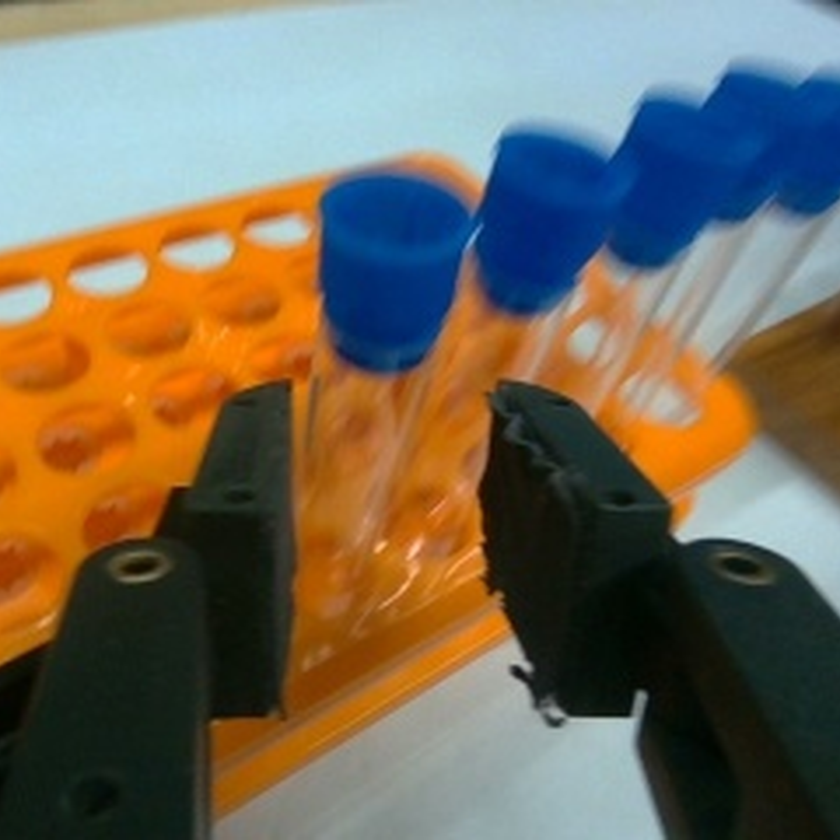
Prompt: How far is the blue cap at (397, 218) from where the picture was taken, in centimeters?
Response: 7.3

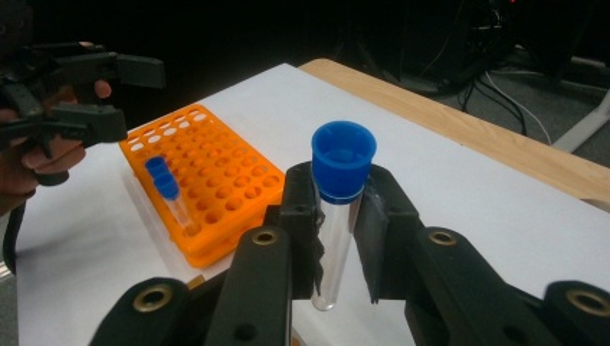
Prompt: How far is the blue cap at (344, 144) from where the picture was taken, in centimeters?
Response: 7.3

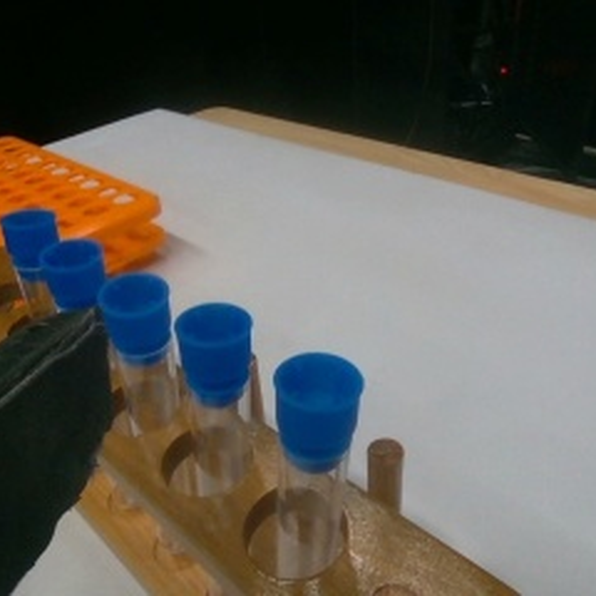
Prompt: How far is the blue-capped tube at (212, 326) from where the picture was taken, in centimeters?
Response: 11.8

